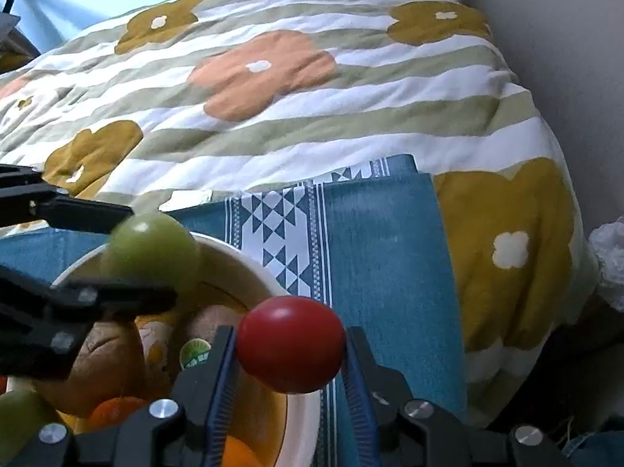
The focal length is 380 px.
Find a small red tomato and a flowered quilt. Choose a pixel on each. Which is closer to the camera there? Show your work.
Small red tomato: at (291, 340), depth ≈ 10.4 cm
Flowered quilt: at (263, 84), depth ≈ 63.9 cm
Compare the depths: 10.4 < 63.9
Closer to the camera: small red tomato
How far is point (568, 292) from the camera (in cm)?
42.1
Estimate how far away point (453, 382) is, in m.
0.170
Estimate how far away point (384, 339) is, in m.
0.192
